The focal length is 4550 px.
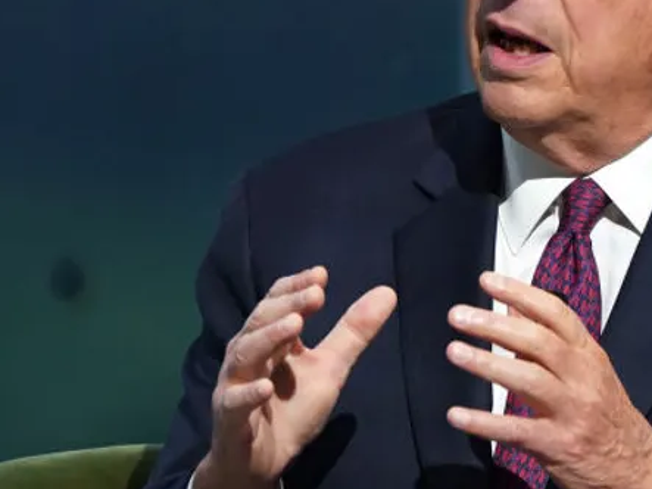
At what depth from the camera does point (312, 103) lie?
21.8 feet

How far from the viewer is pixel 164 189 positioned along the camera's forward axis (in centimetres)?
668

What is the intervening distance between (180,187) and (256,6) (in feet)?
0.95

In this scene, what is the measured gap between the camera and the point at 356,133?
495 centimetres

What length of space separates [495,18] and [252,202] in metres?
0.51

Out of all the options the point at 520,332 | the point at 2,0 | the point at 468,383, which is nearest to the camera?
the point at 520,332

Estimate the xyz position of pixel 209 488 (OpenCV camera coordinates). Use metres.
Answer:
(-0.11, 0.23, 4.25)

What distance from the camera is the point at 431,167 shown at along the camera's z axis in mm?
4753

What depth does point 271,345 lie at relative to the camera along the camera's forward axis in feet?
12.6

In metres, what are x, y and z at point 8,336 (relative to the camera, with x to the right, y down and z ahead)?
(-0.47, 0.14, 6.67)

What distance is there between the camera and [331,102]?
6.66 meters

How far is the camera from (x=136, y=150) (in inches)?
262

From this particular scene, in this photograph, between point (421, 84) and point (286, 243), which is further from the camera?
point (421, 84)

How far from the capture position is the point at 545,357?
3.80 metres

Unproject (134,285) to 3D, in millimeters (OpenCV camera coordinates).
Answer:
(-283, 60, 6727)

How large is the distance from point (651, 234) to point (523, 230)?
0.22 meters

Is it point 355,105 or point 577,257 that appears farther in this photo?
point 355,105

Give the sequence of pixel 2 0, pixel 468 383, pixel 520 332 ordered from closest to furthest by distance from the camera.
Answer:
pixel 520 332, pixel 468 383, pixel 2 0

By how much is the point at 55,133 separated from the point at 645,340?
240 centimetres

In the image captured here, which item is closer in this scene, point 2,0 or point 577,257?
point 577,257

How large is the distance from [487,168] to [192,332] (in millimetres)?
2092

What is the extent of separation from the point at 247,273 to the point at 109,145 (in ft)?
6.33

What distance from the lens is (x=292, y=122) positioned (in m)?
6.67
